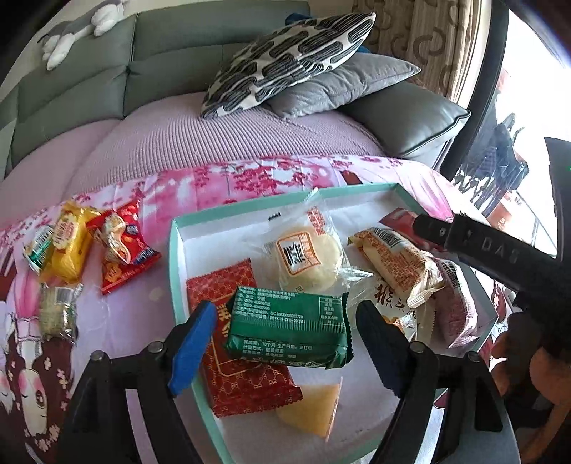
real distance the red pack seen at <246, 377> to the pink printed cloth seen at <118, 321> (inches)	5.0
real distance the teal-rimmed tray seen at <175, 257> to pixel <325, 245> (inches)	4.8
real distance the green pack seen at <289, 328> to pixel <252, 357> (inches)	1.1
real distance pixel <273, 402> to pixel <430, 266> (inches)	6.2
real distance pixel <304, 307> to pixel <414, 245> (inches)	5.5
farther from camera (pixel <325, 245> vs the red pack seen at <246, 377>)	pixel <325, 245>
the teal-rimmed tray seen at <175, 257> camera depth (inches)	6.6
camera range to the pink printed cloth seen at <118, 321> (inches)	5.7
